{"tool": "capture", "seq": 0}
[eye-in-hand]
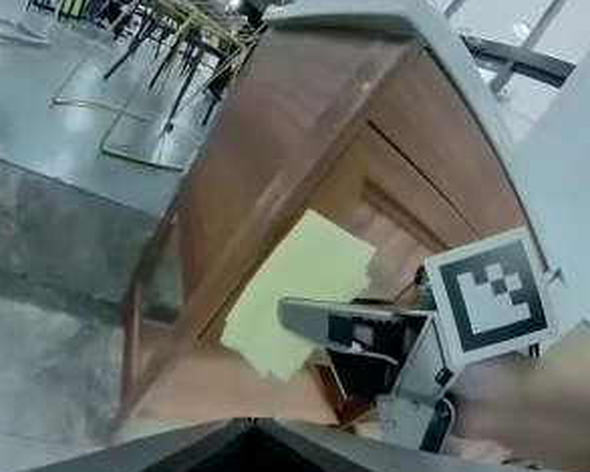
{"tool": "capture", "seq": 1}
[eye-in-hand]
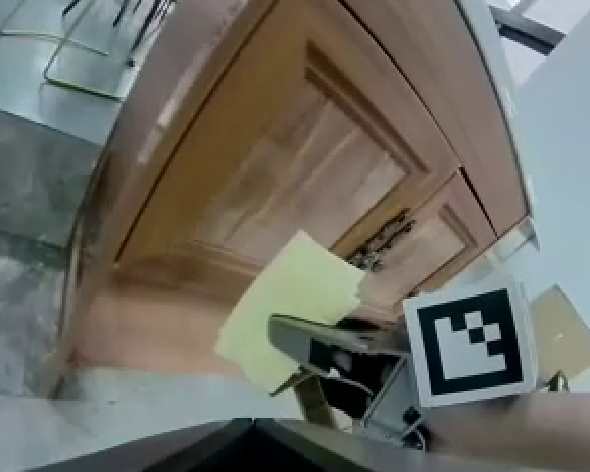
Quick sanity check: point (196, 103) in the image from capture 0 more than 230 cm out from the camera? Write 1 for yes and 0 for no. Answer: 0
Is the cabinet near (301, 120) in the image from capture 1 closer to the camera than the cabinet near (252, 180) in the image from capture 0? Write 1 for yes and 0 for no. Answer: 1
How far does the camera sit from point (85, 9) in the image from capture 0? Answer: 247.9 cm
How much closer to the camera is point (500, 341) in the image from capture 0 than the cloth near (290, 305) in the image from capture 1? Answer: 10.1 cm
